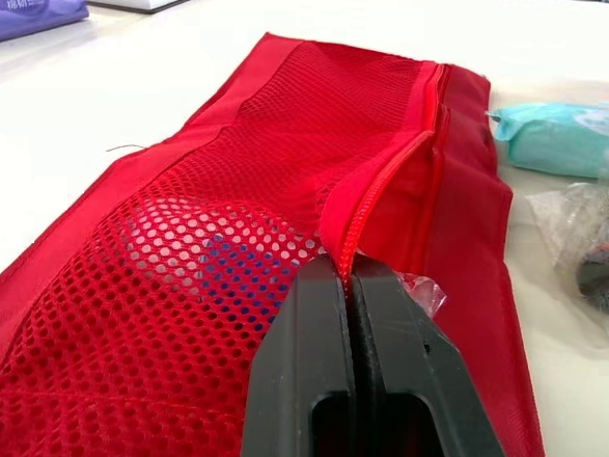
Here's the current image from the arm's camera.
Taking depth into account, what's the distance between the surface at (310, 296) and the surface at (259, 19), in centimetres? A rough figure will do. Digits only. -> 43
How far from the camera would you say the surface at (121, 52) is, in centimetres? A rough figure will do. Digits only. -> 36
How far is the surface at (12, 456) to the surface at (200, 399), in centimetres? A rough figure will do. Digits only. -> 4
From where the camera sits, does the surface at (259, 19) lie nearer than the surface at (200, 399)? -> No
Camera distance of the surface at (310, 296), in centimetres? A rough figure will do. Digits only. -> 7
How far do you reckon the surface at (277, 150) is from the surface at (526, 130), in centimetres? A rough figure will do. Digits only. -> 13
What is the depth value of the surface at (277, 150), in centimetres? A rough figure will do. Digits only. -> 18
The surface at (526, 130) closer than the surface at (12, 456)? -> No
